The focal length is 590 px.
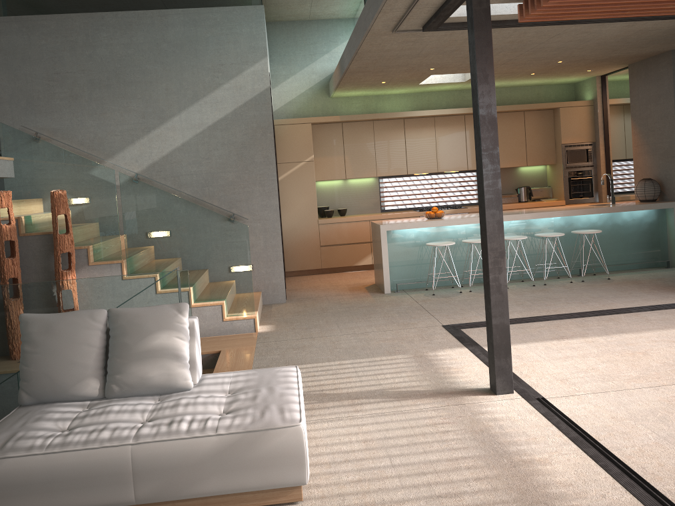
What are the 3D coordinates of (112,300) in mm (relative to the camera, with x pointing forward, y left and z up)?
(4030, 1522, -320)

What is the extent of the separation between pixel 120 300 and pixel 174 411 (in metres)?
1.26

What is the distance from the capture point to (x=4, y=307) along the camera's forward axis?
3.97 meters

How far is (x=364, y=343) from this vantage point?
5.50m

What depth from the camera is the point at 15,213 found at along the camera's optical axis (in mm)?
5932

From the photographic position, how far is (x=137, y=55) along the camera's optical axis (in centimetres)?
711

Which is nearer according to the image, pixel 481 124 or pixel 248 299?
pixel 481 124

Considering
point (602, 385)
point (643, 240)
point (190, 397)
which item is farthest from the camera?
point (643, 240)

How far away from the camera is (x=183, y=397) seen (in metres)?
3.25

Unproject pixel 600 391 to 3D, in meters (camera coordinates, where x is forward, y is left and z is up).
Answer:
(4.03, -1.76, -0.92)

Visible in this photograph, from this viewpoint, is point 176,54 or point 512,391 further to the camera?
point 176,54

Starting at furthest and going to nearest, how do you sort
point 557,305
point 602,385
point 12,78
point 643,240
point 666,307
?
point 643,240 → point 12,78 → point 557,305 → point 666,307 → point 602,385

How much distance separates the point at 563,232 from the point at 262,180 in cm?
413

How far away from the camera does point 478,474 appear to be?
305cm

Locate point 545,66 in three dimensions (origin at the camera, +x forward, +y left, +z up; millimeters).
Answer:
(8374, -3025, 2704)

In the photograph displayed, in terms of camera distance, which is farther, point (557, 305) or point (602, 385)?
point (557, 305)

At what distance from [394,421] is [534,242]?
501 centimetres

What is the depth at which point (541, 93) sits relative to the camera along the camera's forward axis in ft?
33.9

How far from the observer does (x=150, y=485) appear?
2771 millimetres

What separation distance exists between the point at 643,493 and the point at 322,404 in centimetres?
200

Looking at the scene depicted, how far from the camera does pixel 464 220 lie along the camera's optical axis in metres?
7.73

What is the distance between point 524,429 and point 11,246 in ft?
16.3

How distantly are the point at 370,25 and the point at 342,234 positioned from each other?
183 inches
